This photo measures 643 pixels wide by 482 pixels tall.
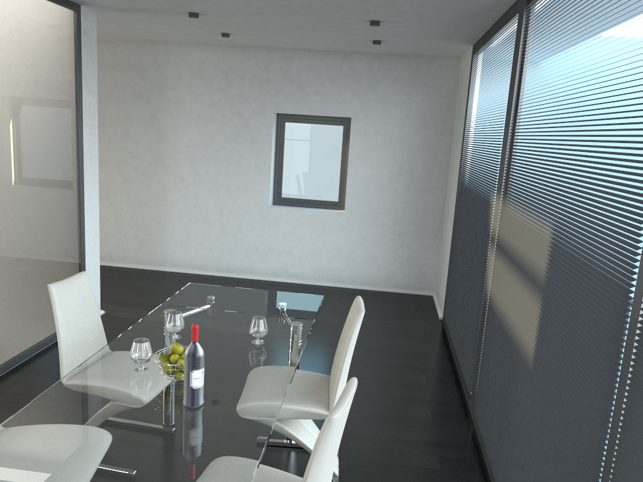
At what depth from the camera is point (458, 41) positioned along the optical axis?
5070 millimetres

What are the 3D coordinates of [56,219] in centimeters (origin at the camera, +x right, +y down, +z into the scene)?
(-211, -17, 443)

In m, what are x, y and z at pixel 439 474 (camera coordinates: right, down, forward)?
(0.65, 1.30, 3.08)

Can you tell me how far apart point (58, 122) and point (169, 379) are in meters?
2.89

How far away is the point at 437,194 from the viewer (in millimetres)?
6387

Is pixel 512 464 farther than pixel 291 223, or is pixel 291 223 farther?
pixel 291 223

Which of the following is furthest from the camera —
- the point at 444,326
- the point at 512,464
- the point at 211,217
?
the point at 211,217

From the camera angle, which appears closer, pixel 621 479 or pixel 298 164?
pixel 621 479

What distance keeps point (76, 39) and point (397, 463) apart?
3997 millimetres

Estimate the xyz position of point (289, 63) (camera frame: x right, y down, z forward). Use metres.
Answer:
(-0.37, -2.02, 6.30)

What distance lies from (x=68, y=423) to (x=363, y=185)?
486 centimetres

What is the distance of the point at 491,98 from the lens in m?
4.09

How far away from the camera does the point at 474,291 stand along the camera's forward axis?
13.2 ft

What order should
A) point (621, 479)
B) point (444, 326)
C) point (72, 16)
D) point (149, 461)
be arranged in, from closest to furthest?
point (621, 479) < point (149, 461) < point (72, 16) < point (444, 326)

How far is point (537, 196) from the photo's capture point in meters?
2.61

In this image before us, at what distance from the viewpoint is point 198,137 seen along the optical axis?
6581 mm

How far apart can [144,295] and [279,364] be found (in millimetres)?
3677

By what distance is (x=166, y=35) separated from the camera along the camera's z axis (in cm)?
581

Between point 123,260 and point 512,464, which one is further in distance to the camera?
point 123,260

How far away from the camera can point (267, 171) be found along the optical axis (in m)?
6.56

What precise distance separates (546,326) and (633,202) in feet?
2.56

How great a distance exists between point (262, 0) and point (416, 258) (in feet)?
11.8

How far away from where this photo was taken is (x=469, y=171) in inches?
187
